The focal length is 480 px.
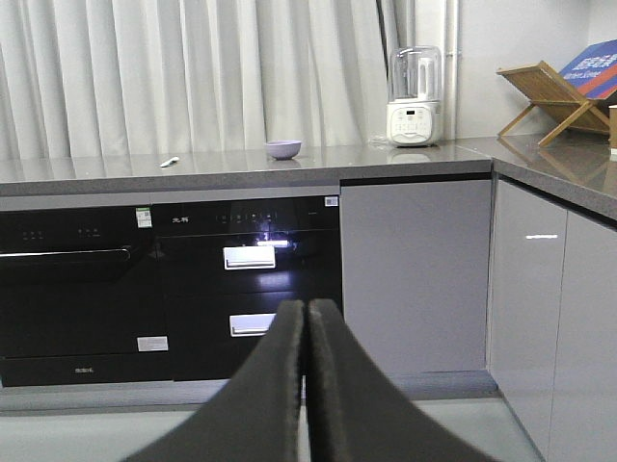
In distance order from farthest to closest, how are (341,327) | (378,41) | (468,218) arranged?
(378,41), (468,218), (341,327)

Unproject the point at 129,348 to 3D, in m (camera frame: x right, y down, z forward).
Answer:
(-0.577, 0.437, 1.564)

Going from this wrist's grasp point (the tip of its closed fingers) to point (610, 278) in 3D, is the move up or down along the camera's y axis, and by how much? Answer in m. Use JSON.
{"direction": "down", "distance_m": 0.089}

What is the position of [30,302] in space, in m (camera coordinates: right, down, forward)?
(-0.906, 0.288, 1.577)

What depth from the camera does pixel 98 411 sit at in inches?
66.52

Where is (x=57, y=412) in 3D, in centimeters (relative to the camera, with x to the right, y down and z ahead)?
(-87.7, 69.7, 169.1)

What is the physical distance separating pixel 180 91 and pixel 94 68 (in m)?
0.36

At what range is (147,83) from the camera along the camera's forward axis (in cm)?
205.4

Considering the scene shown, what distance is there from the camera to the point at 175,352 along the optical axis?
1563 millimetres

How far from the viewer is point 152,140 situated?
83.07 inches

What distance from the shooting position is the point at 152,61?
6.618ft

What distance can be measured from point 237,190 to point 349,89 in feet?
2.74

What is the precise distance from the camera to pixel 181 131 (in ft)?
6.83

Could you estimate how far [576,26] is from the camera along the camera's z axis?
1938 mm

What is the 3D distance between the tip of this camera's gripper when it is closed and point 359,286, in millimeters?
1387

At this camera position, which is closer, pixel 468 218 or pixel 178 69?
pixel 468 218

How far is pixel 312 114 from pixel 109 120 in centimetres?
88.4

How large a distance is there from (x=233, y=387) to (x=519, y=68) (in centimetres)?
194.9

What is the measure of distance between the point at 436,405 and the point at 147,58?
69.10 inches

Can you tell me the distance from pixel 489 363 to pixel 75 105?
1928 mm

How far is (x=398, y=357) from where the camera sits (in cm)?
155.0

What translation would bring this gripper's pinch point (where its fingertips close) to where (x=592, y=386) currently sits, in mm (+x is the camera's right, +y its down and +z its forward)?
(579, 318, 851)

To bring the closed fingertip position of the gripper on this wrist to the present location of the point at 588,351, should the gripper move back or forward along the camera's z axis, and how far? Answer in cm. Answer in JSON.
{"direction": "forward", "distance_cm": 86.1}

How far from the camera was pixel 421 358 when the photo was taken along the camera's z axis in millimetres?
1553

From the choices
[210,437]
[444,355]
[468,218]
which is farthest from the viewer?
[444,355]

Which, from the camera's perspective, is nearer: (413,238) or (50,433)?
(413,238)

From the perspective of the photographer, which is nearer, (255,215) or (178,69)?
(255,215)
